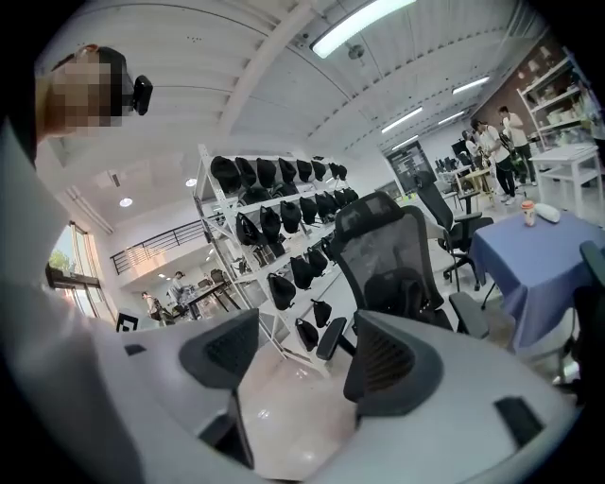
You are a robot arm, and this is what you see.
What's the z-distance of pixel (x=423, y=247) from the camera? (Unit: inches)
23.1 inches

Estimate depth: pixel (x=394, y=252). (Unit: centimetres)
67.0 centimetres

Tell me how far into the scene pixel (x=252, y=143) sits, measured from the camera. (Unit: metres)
1.881 metres

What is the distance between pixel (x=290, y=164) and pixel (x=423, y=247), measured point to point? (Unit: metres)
1.229 metres

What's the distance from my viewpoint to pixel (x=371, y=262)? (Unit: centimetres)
74.5 centimetres

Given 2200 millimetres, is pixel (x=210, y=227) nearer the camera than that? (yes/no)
yes

